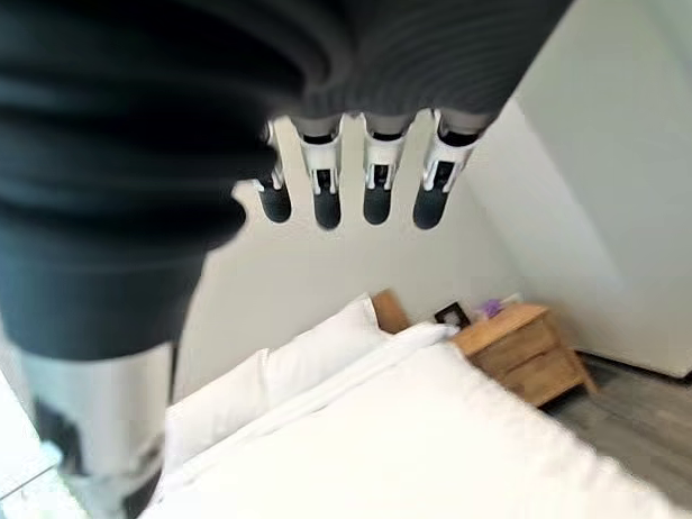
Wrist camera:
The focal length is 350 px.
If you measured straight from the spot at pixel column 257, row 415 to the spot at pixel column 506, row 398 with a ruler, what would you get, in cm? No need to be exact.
About 104 centimeters

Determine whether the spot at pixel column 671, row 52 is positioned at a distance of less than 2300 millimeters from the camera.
Yes

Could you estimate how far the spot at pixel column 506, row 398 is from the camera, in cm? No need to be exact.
About 69 centimeters

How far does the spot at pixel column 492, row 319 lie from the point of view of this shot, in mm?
About 1623 millimeters

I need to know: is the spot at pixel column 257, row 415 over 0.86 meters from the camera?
Yes

